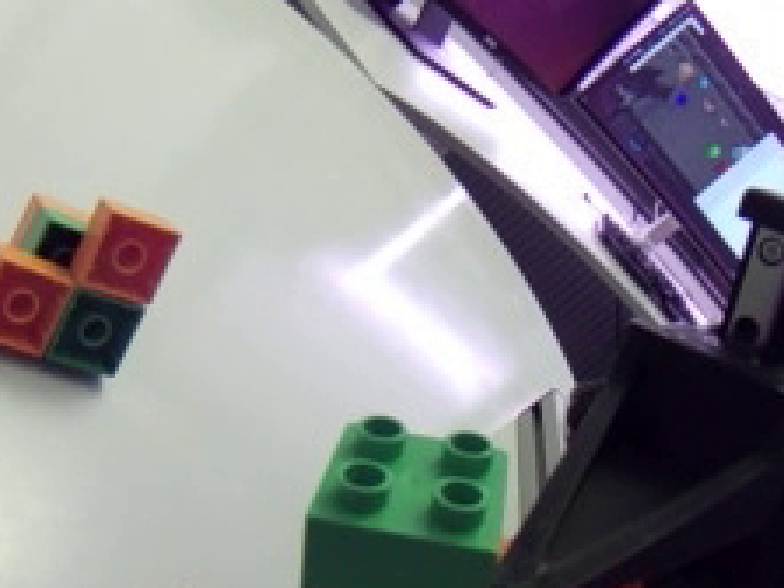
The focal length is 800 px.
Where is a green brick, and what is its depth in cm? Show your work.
Position in the image: (407, 516)
Edges: (311, 504), (497, 539)
Size in the image = √((497 - 311)² + (539 - 504)²) = 189 px
True size ≈ 3.0 cm
Depth = focal length · true size / size in the image = 800 · 3.0 / 189 = 12.7 cm
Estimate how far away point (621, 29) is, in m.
1.580
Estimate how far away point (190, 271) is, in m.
0.407
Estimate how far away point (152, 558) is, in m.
0.274
